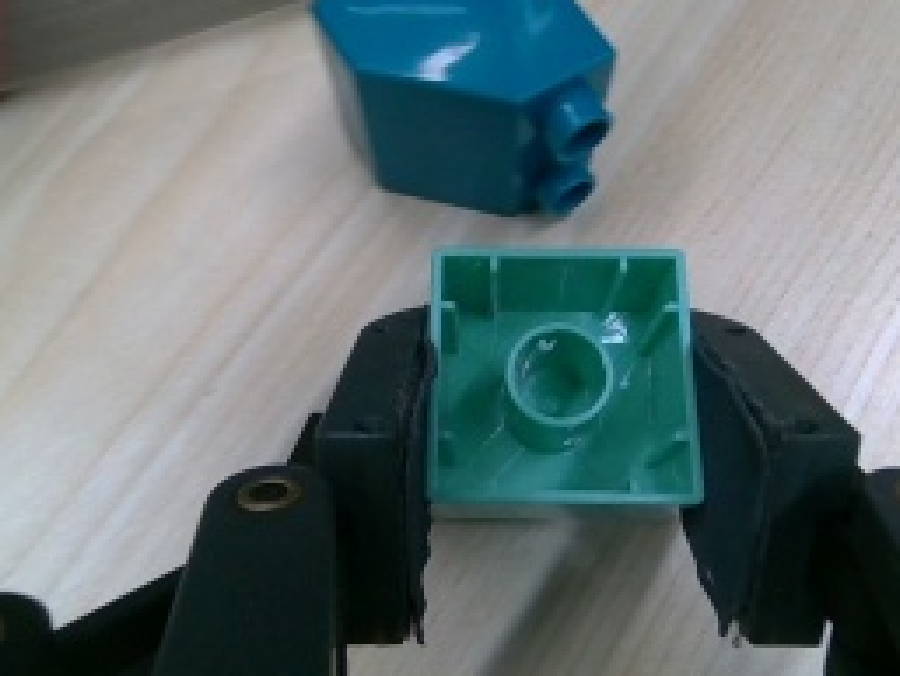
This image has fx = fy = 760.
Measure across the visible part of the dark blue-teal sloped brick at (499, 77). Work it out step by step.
True size: about 3.9 cm
Edges: (360, 144), (597, 31)
Apparent size = sqrt((597 - 360)^2 + (144 - 31)^2) = 263 px
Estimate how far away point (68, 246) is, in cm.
12.6
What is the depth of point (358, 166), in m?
0.130
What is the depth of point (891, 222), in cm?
12.7
